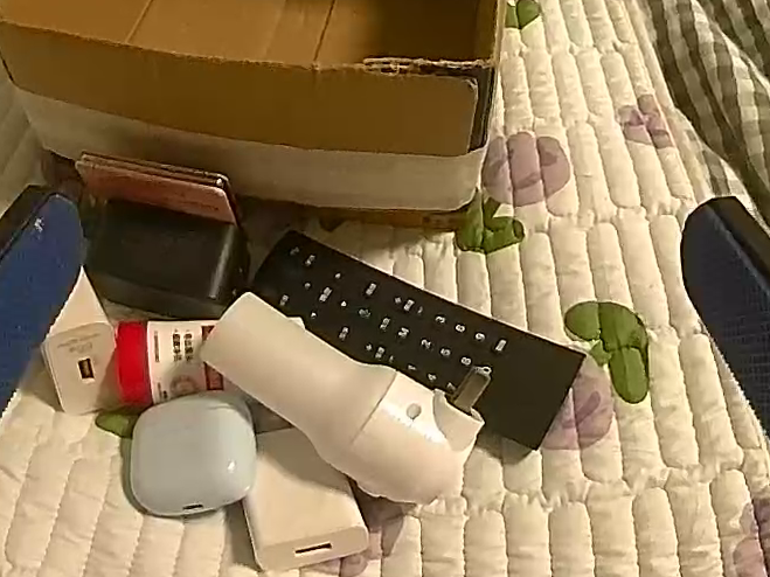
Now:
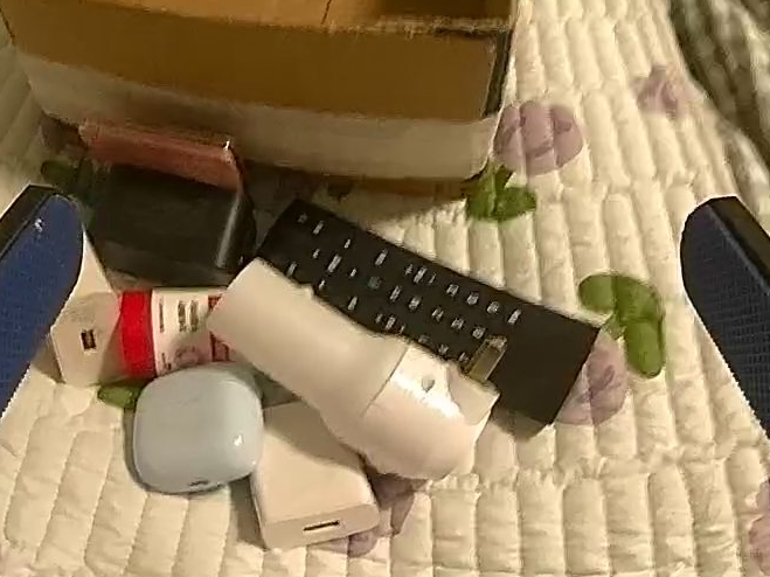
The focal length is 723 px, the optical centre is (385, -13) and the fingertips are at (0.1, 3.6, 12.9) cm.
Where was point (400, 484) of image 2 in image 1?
[390, 507]
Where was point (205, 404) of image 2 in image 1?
[199, 431]
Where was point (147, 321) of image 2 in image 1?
[143, 352]
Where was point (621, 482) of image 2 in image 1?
[606, 505]
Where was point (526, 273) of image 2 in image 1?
[513, 303]
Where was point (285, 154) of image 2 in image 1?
[277, 188]
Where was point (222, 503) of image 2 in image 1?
[217, 527]
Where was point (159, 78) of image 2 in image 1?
[153, 115]
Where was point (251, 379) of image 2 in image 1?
[244, 406]
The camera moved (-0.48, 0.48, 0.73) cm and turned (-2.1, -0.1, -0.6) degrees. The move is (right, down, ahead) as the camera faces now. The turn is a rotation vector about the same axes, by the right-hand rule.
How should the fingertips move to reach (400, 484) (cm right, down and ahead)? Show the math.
Match in image 1: (390, 507)
Lens distortion: too large to triangulate
Depth ≈ 21.5 cm
Right of the camera ≈ 0.5 cm
Down from the camera ≈ 17.9 cm
From the fingertips = (right, down, depth) − fingertips = (0.5, 17.9, 21.5) − (0.1, 3.6, 12.9) = (0.4, 14.3, 8.6) cm
Would the fingertips close on that exact spot? no
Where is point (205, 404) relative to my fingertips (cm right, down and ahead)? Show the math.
Match in image 1: (199, 431)
Lens distortion: too large to triangulate
Depth ≈ 21.4 cm
Right of the camera ≈ -6.2 cm
Down from the camera ≈ 14.4 cm
From the fingertips = (right, down, depth) − fingertips = (-6.2, 14.4, 21.4) − (0.1, 3.6, 12.9) = (-6.3, 10.8, 8.5) cm
Would the fingertips close on that exact spot? no
